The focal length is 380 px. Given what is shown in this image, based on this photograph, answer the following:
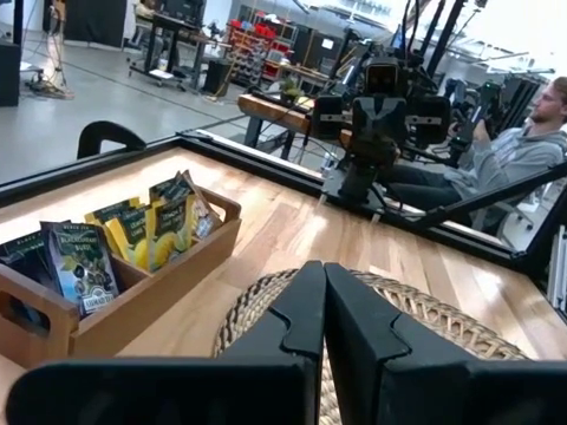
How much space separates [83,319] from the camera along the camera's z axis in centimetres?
25.2

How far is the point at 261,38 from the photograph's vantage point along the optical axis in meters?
4.305

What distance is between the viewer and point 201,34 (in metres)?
4.628

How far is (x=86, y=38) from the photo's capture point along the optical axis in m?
4.691

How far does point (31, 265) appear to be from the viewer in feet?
0.846

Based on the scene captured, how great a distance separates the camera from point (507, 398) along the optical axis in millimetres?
35

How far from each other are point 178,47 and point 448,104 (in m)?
5.066

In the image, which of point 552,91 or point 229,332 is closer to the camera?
point 229,332

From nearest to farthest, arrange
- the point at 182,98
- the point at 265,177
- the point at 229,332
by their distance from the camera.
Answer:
the point at 229,332 → the point at 265,177 → the point at 182,98

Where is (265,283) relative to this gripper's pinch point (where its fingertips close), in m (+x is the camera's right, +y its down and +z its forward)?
(-0.033, 0.056, 0.299)

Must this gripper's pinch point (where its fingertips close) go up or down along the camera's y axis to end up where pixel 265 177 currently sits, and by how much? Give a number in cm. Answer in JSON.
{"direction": "up", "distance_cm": 9.1}

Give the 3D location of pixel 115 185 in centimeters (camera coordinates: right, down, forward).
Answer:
(-24.3, -3.8, 55.8)

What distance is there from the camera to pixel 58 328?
238 millimetres

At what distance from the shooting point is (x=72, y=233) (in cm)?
27.7

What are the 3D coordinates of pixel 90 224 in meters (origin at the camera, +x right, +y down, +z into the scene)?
(-0.147, 0.009, 0.294)

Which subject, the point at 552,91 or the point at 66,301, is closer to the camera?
the point at 66,301

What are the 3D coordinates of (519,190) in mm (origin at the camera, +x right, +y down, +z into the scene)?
(461, -43, 730)

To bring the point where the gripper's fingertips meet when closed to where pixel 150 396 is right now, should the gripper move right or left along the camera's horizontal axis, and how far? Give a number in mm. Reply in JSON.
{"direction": "left", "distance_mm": 25}

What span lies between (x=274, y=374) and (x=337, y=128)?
0.567 m

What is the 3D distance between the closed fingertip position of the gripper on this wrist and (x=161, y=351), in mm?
242

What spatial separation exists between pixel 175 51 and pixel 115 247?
5.119 m

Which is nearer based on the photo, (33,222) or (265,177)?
(33,222)

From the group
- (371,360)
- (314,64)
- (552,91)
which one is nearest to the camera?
(371,360)

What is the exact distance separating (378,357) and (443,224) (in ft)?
2.593

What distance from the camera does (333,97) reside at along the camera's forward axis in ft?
1.852

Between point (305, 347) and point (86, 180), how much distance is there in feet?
1.885

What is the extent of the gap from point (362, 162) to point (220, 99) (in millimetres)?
4372
